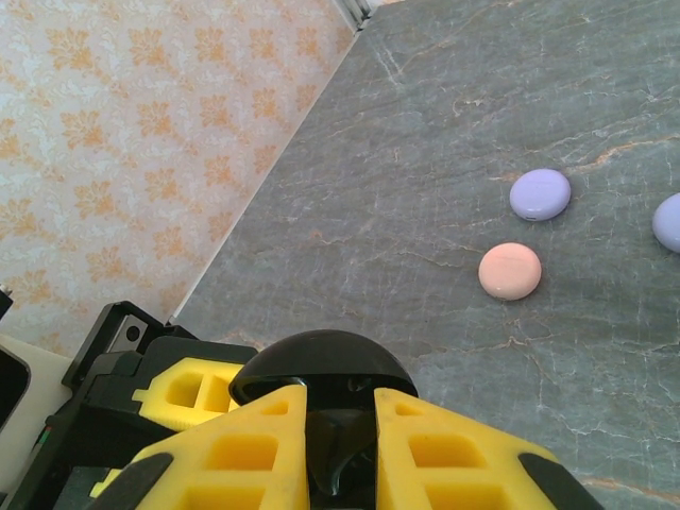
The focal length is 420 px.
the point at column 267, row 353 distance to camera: 10.4 cm.
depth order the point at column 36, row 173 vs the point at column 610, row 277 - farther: The point at column 36, row 173.
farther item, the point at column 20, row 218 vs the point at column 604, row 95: The point at column 20, row 218.
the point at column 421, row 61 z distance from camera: 57.6 cm.
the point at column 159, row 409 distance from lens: 12.2 cm.
